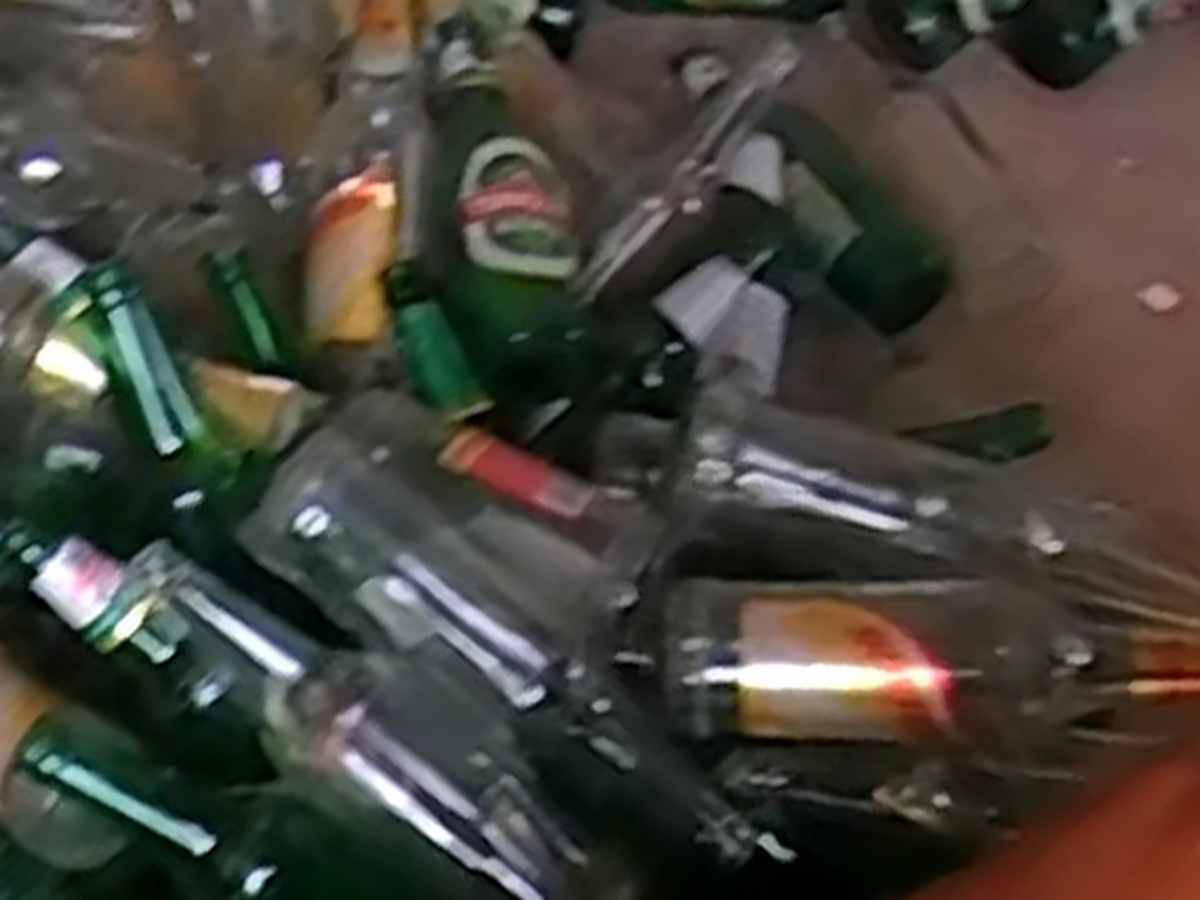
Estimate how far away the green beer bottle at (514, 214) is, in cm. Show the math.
Edge pixels: (458, 30), (499, 399)
Real span ≈ 20.5 cm
Span in the image = √((499 - 458)² + (399 - 30)²) = 371 px
Focal length ≈ 1670 px
Depth = focal length × real span / span in the image = 1670 × 20.5 / 371 = 92.3 cm
